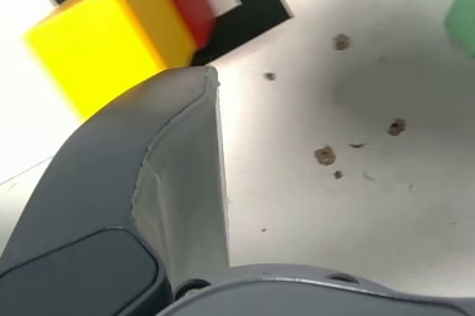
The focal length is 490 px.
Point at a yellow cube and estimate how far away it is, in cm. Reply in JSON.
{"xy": [119, 33], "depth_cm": 16.0}
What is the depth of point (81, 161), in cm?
8.9
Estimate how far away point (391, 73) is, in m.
0.238
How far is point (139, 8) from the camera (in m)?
0.163
